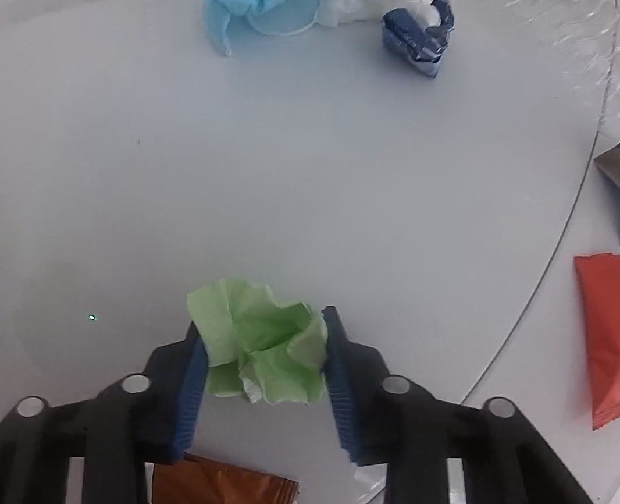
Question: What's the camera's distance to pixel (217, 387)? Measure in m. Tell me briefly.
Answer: Along the camera's viewing axis, pixel (217, 387) is 0.111 m out.

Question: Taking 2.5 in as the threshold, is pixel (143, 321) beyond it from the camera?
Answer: yep

